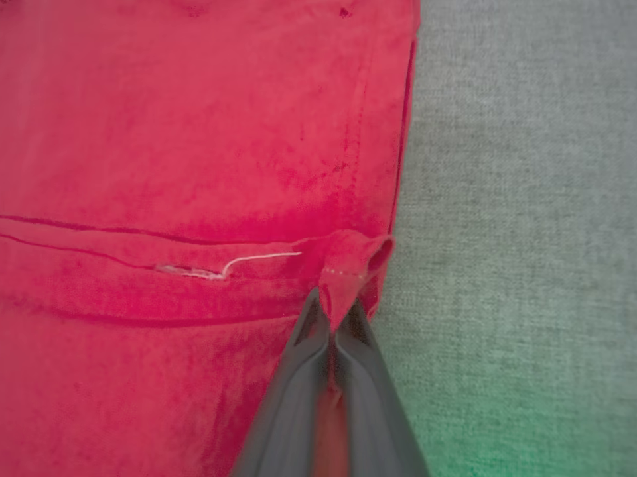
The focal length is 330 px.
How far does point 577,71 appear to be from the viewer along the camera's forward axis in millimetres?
114

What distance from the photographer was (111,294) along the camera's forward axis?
0.392 ft

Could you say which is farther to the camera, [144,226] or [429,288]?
[144,226]

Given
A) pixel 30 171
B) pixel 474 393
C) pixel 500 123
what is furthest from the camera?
pixel 30 171

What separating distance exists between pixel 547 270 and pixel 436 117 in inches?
2.47

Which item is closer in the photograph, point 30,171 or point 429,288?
point 429,288

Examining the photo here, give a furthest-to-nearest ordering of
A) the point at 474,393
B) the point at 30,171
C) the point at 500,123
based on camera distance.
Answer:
1. the point at 30,171
2. the point at 500,123
3. the point at 474,393

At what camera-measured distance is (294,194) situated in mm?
120

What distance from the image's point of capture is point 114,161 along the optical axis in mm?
138

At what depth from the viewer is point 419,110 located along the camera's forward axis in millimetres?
118

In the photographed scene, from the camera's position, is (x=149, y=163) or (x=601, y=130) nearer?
(x=601, y=130)

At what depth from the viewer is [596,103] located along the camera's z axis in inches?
4.28

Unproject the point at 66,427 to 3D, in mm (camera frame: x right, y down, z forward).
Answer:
(-85, 64, 108)

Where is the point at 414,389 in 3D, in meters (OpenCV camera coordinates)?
(0.027, 0.043, 0.093)

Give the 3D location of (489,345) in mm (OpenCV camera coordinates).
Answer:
(49, 31, 92)

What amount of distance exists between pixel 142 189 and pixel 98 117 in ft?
0.159

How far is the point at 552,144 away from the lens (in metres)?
0.106

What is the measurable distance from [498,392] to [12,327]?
16.7 cm

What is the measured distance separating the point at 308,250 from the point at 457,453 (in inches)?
2.83

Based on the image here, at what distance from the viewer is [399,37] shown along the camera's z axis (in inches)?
5.04

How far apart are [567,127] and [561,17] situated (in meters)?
0.054

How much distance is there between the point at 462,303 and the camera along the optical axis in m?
0.096

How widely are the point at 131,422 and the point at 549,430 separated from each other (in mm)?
125
